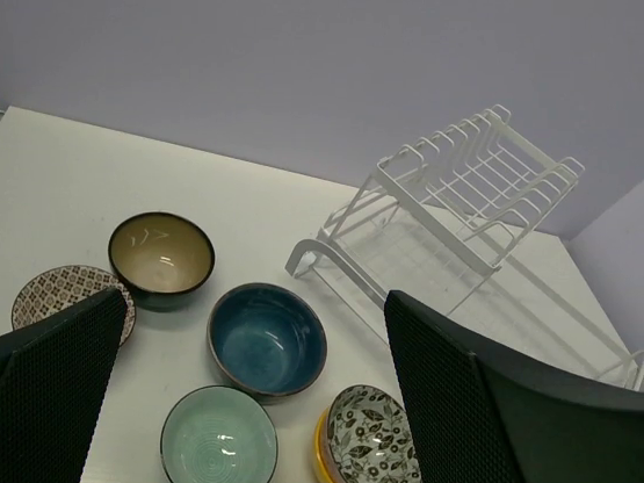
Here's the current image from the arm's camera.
how far to the blue bowl at 266,336 from the fingertips
Approx. 0.435 m.
Say whether the brown-patterned bowl at 59,287 is less than 0.56 m from the pincer tips.
Yes.
Left or right of the claw is the leaf bowl at 369,437?
Right.
In the photo, does the yellow bowl at 323,475 appear to the left of the hand?
No.
Find the depth of the leaf bowl at 369,437.
Approx. 0.501 m.
